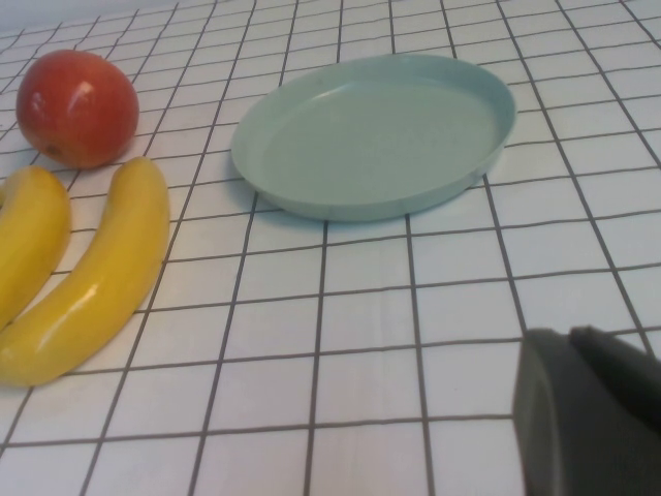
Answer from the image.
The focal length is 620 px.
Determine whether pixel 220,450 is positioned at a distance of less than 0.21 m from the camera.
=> Nope
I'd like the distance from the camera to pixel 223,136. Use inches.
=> 21.3 in or so.
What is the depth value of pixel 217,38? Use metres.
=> Depth: 0.732 m.
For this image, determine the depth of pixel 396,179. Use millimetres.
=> I'd estimate 438 mm.
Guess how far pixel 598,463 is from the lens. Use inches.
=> Somewhere near 2.8 in.
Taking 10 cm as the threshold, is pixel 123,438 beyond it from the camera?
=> Yep
